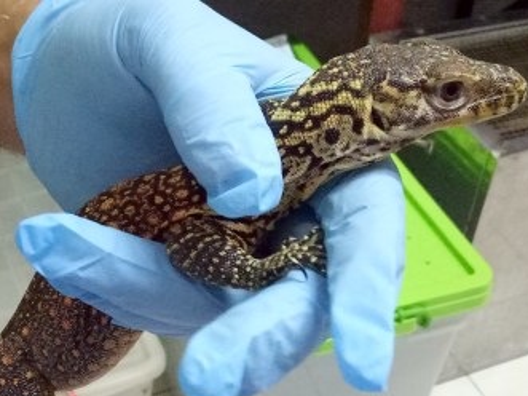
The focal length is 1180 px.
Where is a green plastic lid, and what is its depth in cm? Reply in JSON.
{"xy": [434, 265], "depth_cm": 121.4}
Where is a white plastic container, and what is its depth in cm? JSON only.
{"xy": [321, 392], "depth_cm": 127.7}
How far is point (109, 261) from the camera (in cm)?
75.1
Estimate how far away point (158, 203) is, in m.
0.820
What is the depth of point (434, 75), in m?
0.782
